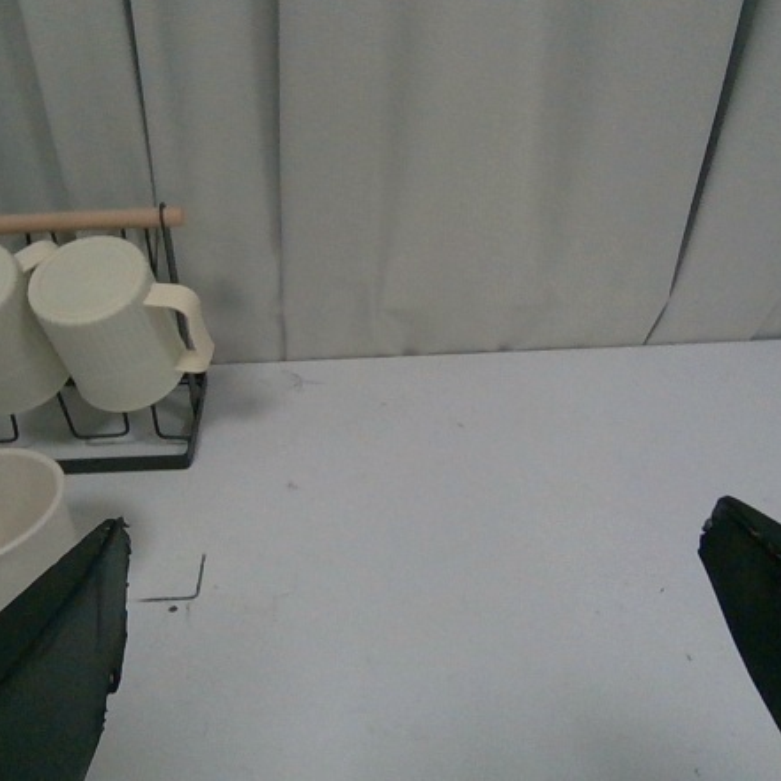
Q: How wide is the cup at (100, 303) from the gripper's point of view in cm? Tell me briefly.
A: 8.5 centimeters
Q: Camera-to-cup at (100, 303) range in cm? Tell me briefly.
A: 42.7 centimeters.
